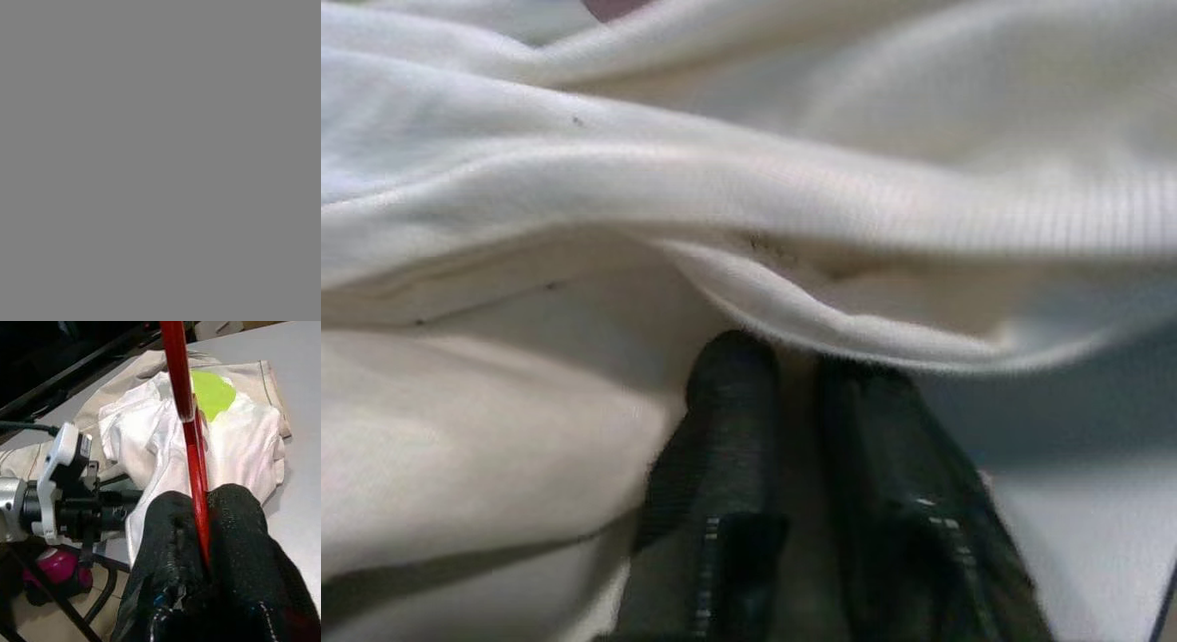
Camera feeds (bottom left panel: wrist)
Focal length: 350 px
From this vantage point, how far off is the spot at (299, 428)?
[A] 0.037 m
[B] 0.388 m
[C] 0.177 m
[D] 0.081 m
B

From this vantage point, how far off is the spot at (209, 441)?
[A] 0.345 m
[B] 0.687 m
A

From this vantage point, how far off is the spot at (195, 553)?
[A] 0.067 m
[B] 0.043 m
A

